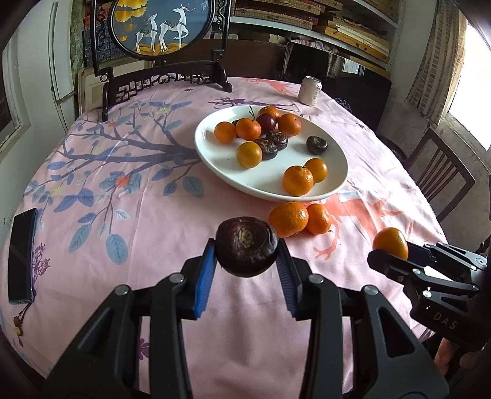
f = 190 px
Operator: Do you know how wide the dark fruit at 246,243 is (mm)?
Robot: 38 mm
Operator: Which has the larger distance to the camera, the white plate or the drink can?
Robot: the drink can
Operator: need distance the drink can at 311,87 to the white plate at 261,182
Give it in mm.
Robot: 417 mm
